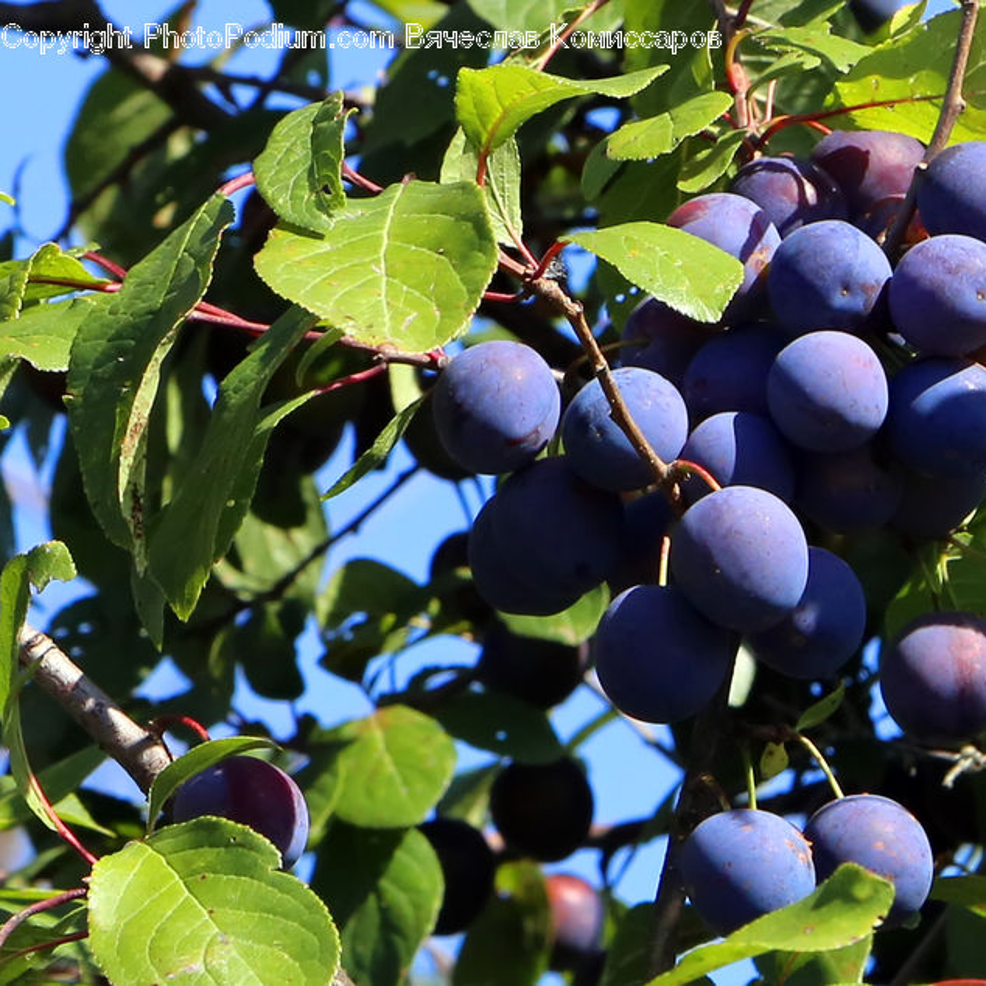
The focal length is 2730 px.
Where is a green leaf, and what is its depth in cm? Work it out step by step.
Location: (134, 370)
Opposite edges: (94, 513), (215, 196)
Size in pixels = sqrt((215 - 94)^2 + (513 - 196)^2) = 339 px
True size: about 6.6 cm
Depth = focal length * true size / size in pixels = 2730 * 6.6 / 339 = 53.2 cm
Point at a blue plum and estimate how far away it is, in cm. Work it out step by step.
Location: (739, 559)
Opposite edges: (709, 495), (772, 624)
Size in pixels = sqrt((772 - 709)^2 + (624 - 495)^2) = 144 px
True size: about 2.7 cm
Depth = focal length * true size / size in pixels = 2730 * 2.7 / 144 = 51.2 cm
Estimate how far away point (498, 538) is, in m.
0.542
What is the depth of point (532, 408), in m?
0.539
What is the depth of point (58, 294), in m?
0.592
